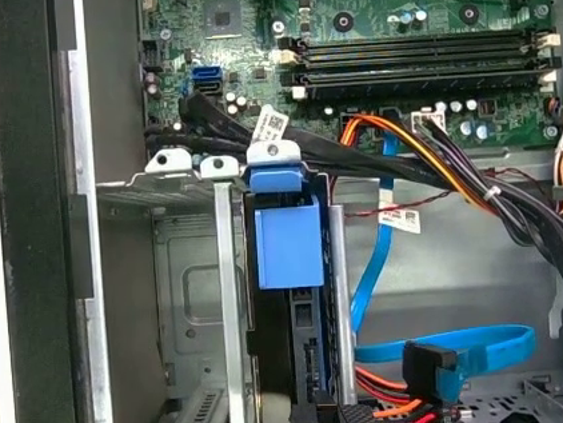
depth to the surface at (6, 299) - 15.7 cm
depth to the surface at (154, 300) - 31.1 cm
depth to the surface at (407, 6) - 31.5 cm
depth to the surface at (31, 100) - 15.8 cm
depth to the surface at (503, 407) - 29.7 cm
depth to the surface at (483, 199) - 25.5 cm
